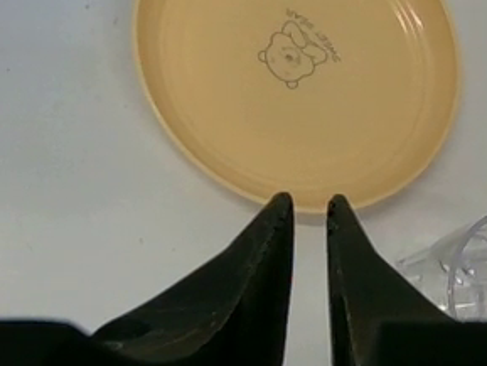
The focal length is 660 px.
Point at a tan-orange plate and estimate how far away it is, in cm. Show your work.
Pixel: (295, 44)
Opposite edges: (137, 51), (457, 51)
Size in pixels = 457 - 137 = 320 px
Physical size ~ 19.3 cm
Depth = focal length * physical size / size in pixels = 660 * 19.3 / 320 = 39.8 cm
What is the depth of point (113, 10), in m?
0.366
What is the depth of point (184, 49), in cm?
37.1
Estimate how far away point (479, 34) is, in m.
0.455
